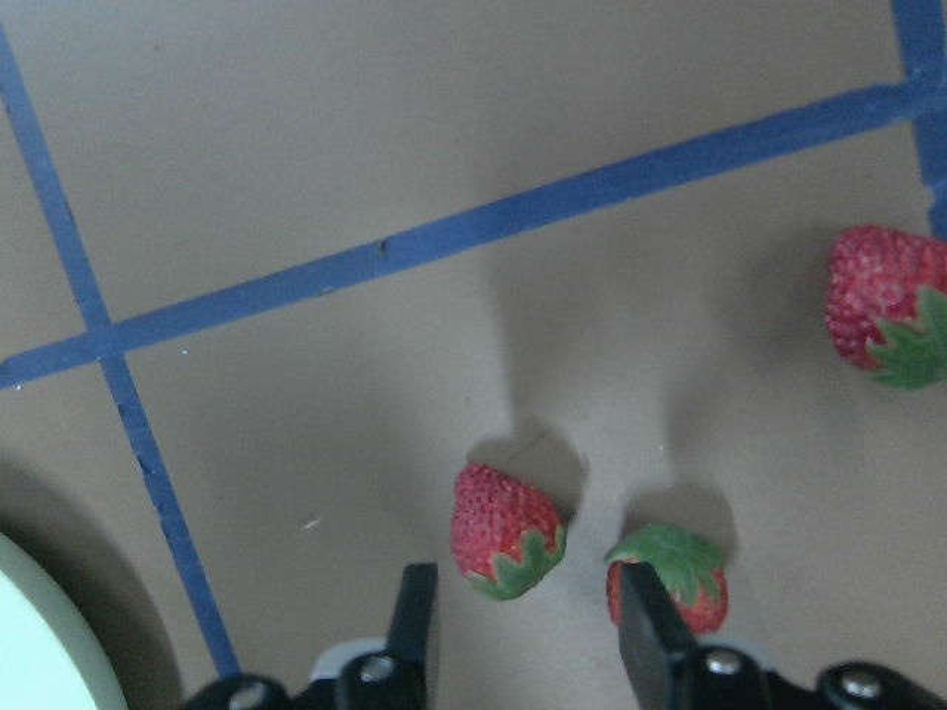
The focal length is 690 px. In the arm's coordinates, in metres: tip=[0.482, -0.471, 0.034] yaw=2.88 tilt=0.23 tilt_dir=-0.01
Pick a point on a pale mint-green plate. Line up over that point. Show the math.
Pale mint-green plate: at (45, 672)
Going straight down, the gripper lands at: (536, 577)
Error right in the picture ≈ -0.179 m
Error up in the picture ≈ -0.061 m
Picture right, in the arm's axes = (cos(yaw), sin(yaw)) = (cos(2.88), sin(2.88)) = (-0.966, 0.259)
Picture up, in the arm's axes = (-sin(yaw), cos(yaw)) = (-0.259, -0.966)
Move = error right · picture right + error up · picture up = -0.179 · (-0.966, 0.259) + (-0.061) · (-0.259, -0.966) = (0.189, 0.013) m
Target = tip + move = (0.482, -0.471) + (0.189, 0.013) = (0.671, -0.458) m
Distance to move = √(0.189² + 0.013²) = 0.189 m
Already lined up (within 0.02 m)? 0.189 ≥ 0.02, so no
